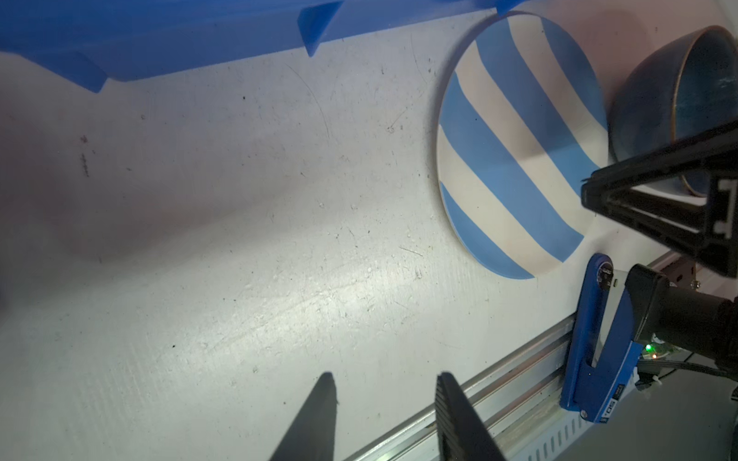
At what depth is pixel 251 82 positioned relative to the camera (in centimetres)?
17.5

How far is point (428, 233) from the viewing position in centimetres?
23.3

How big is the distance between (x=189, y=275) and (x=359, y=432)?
15.5 cm

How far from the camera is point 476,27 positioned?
0.745 ft

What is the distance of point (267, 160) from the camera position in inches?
7.21

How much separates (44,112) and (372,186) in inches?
6.40

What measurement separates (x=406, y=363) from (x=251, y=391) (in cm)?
10.8

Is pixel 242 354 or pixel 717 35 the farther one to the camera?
pixel 717 35

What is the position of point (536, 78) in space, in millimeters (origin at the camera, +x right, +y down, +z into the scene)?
(146, -123, 256)

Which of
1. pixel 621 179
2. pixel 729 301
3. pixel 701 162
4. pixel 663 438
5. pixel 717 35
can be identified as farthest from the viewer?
pixel 663 438

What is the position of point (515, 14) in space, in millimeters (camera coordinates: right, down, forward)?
(117, -161, 234)

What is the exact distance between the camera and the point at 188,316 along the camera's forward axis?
0.179m

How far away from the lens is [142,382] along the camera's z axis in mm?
175

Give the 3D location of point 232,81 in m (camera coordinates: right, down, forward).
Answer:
(-0.074, -0.076, 0.171)

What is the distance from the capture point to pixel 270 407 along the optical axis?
0.666 feet

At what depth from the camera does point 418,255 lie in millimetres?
232

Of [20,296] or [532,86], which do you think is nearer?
[20,296]

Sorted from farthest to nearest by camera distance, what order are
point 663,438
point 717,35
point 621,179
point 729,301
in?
point 663,438, point 729,301, point 717,35, point 621,179

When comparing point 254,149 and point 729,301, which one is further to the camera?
point 729,301

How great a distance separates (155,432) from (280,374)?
66 mm

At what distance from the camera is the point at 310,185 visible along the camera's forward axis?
19.5cm

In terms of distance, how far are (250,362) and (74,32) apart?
0.167 meters

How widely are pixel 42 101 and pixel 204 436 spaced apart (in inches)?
7.00
